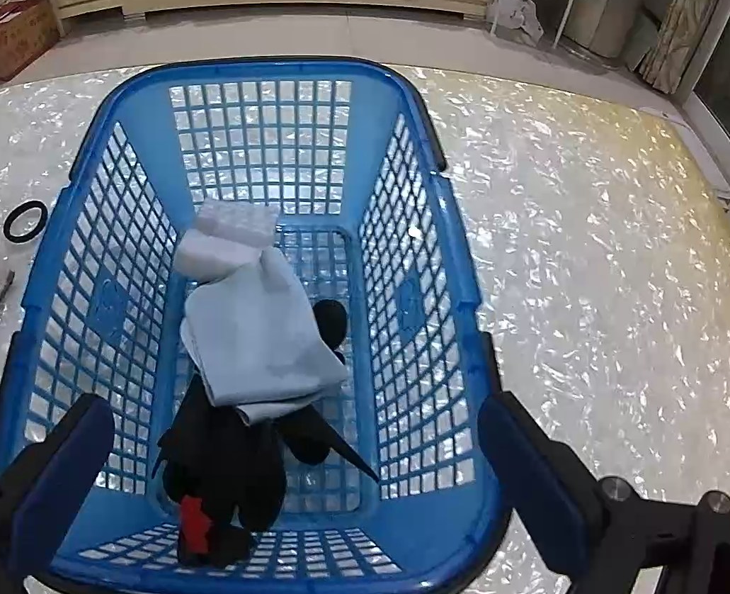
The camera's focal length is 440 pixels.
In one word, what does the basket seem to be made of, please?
Plastic

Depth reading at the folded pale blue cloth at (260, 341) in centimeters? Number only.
19.9

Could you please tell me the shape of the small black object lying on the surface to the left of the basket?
A ring

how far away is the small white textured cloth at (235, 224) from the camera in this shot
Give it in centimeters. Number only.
24.5

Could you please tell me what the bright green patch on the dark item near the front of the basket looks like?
It's red, not green, with jagged edges.

